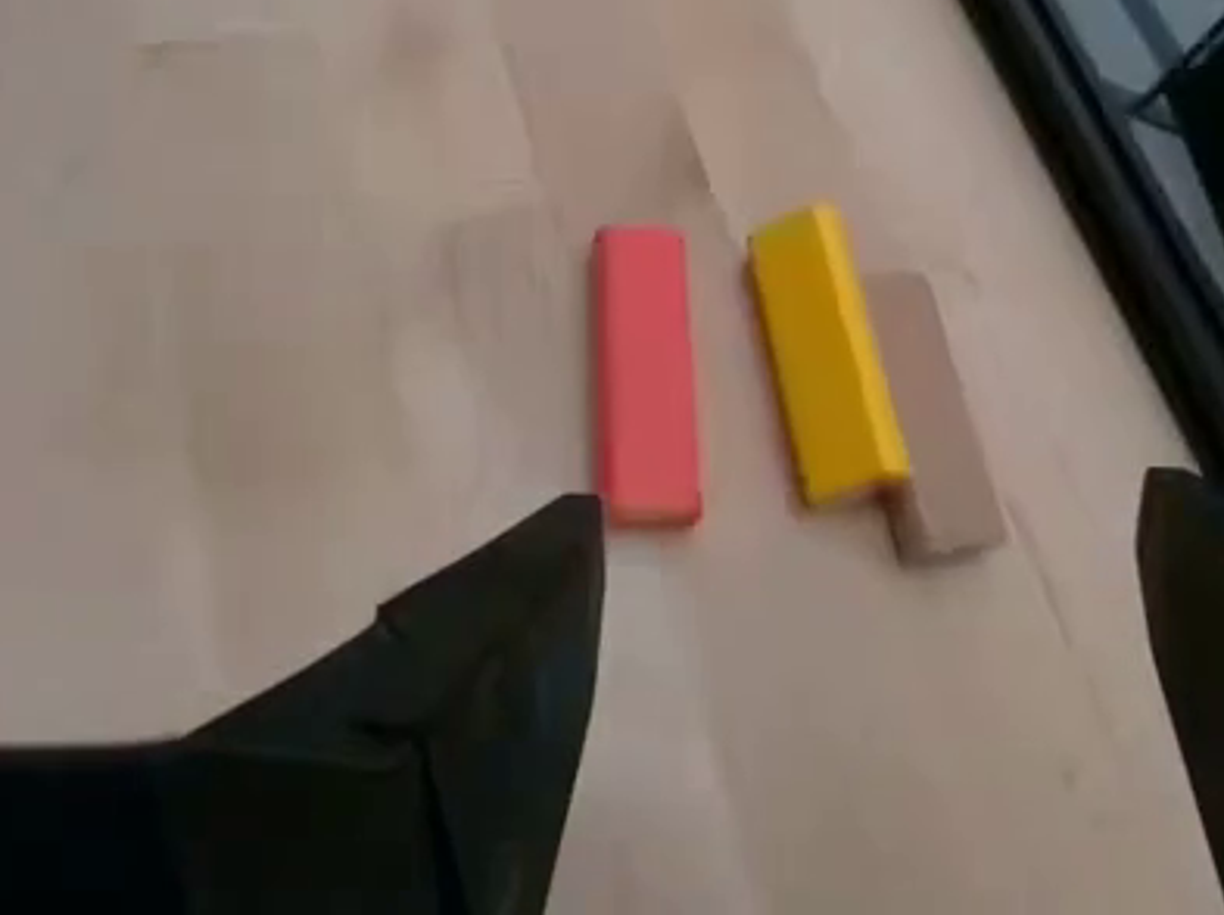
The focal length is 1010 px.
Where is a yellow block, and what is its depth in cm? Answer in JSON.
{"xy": [845, 434], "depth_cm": 24.0}
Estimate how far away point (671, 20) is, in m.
0.307
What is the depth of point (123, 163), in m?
0.243
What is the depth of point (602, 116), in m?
0.284
